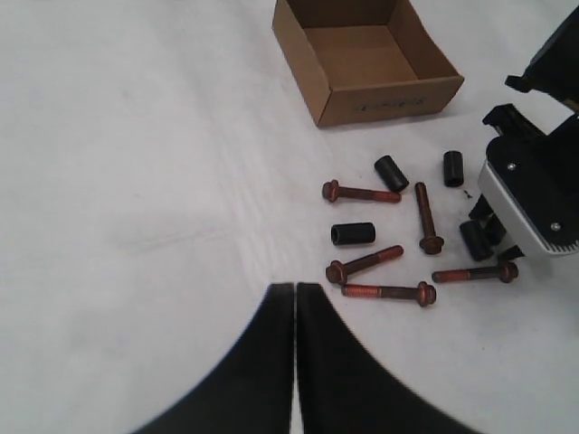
Which one is more in the foreground, pixel (178, 17) or pixel (526, 282)?
Pixel (526, 282)
What's the distance to pixel (196, 108) from the camera position in cm? No need to be exact.
42 cm
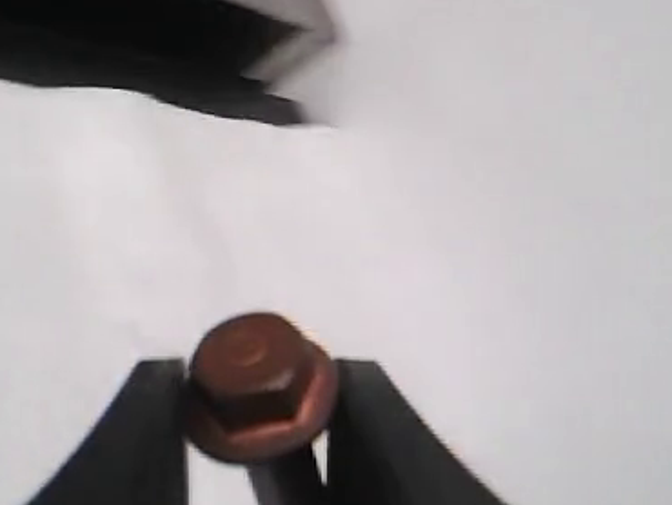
Which one is more in the foreground, pixel (638, 438) or pixel (77, 140)?
Pixel (77, 140)
What's the distance to pixel (453, 2) from the camera position in cm? No need to be exact.
73 cm
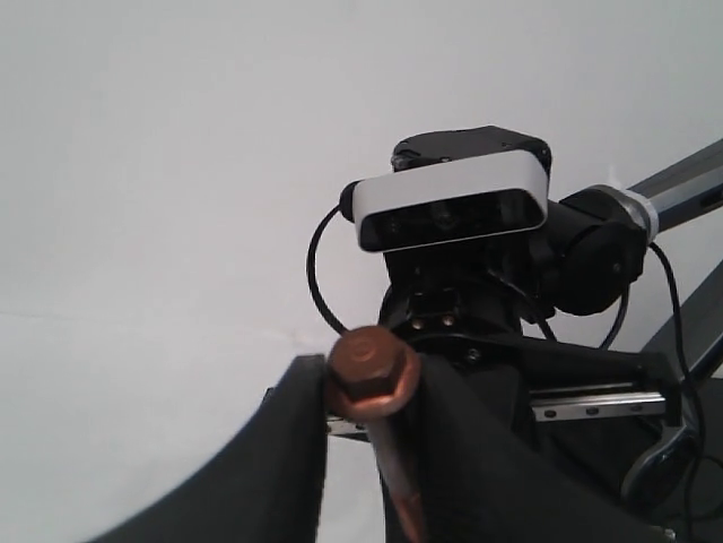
Which one is more in the foreground, pixel (520, 89) or pixel (468, 274)?
Pixel (468, 274)
What's the distance to pixel (349, 406) from the camera position in cm? No need to be exact.
10 cm
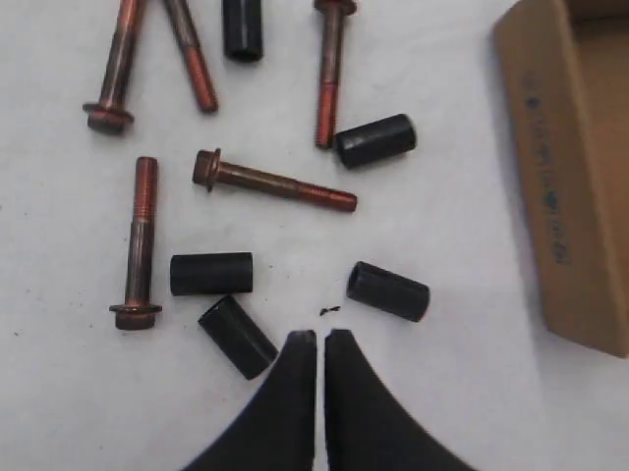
What's the distance to pixel (303, 409) from the camera position in cm? No need to be exact.
8 cm
